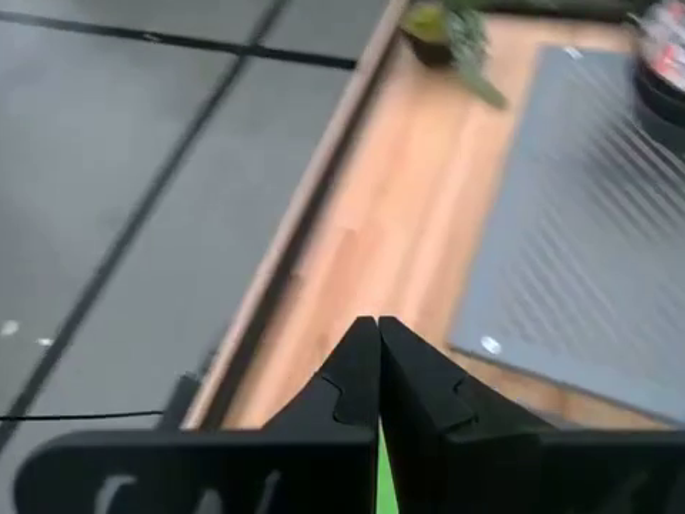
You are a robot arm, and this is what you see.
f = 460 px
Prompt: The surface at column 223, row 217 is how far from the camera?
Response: 175.8 cm, roughly.

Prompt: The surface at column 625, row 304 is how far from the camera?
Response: 32.2 cm, roughly.

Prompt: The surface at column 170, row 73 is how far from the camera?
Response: 227.6 cm, roughly.

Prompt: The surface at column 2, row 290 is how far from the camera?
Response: 177.7 cm, roughly.

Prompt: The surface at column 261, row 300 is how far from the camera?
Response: 52.3 cm, roughly.

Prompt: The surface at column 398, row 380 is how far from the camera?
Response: 8.1 cm, roughly.

